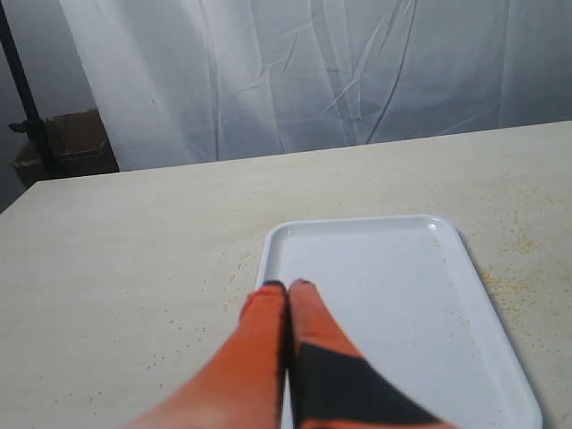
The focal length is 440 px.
Q1. Can you tell how far point (121,66) is from the camera? Use centimetres.
A1. 78.1 cm

Q2. Is it more than 100 cm from the camera to point (535,203)? Yes or no?
A2. no

Q3. Find the distance between point (267,46) and the camera. Use centimetres.
A3. 75.5 cm

